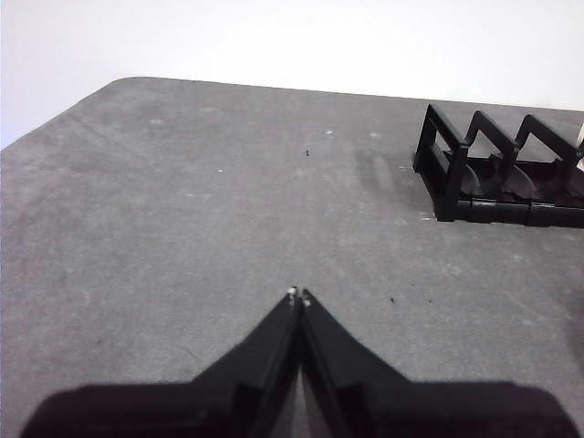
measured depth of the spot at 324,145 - 538 millimetres.
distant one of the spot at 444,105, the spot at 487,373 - The spot at 444,105.
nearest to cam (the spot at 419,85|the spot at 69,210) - The spot at 69,210.
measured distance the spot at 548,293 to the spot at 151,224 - 328 millimetres.
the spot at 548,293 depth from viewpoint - 321 millimetres.
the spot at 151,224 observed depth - 364 millimetres.
